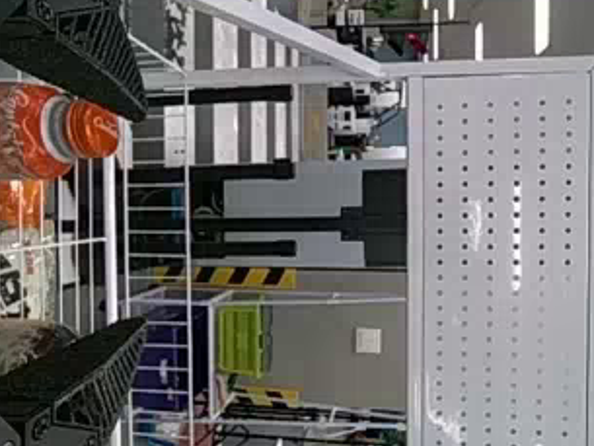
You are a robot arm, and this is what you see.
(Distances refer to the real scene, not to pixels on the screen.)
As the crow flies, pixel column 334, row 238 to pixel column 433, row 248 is 173.5 cm.
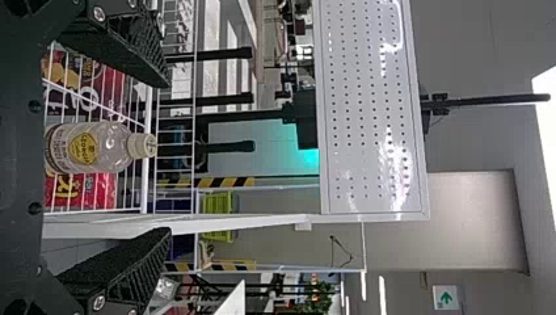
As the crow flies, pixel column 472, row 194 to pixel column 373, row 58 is 196.5 cm.
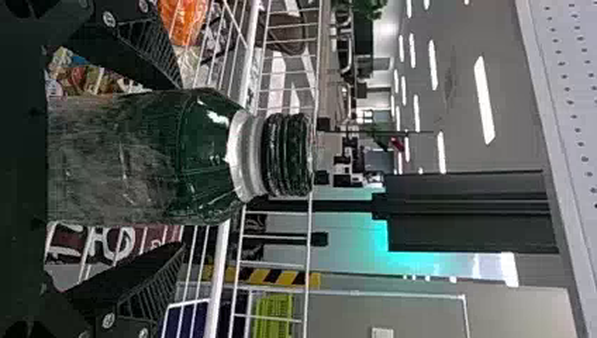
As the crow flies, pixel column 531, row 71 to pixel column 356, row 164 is 817.3 cm.
